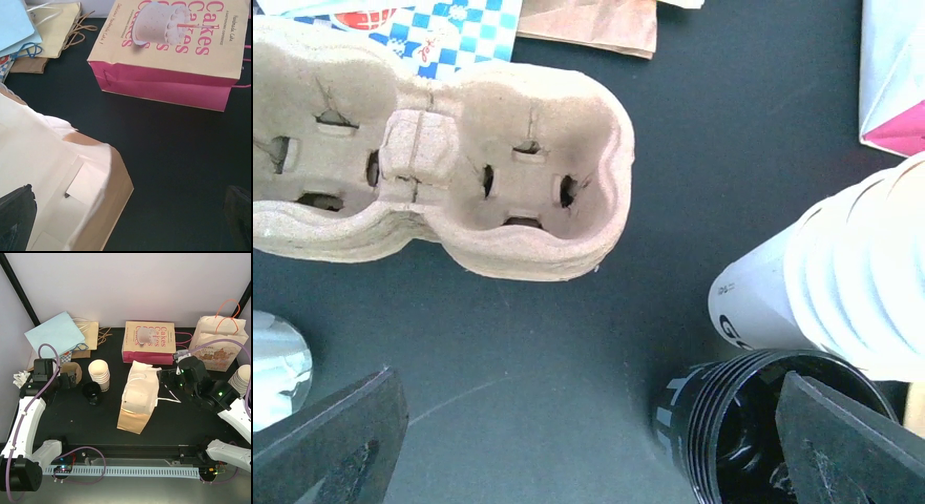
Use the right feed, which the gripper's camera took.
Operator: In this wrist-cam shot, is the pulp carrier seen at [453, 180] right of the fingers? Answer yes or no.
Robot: No.
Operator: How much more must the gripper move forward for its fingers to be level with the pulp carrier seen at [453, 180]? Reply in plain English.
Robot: Along where the gripper points, the separation between its tips and the pulp carrier seen at [453, 180] is 12.7 cm.
